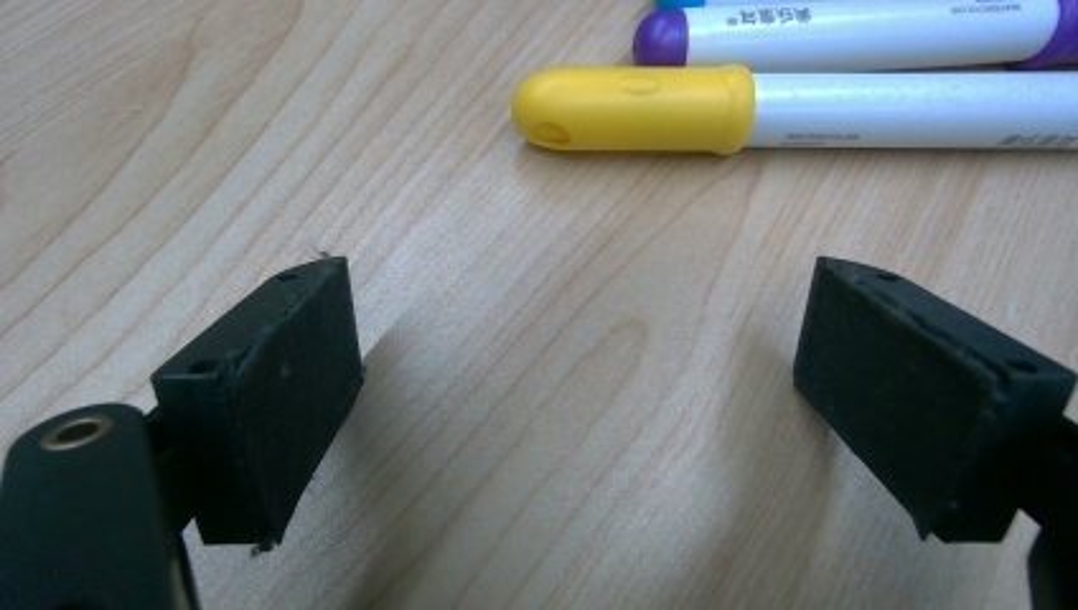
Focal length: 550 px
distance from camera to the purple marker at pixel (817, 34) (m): 0.116
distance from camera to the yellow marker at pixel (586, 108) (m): 0.106
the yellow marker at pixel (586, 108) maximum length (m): 0.047
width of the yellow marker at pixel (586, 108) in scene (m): 0.015
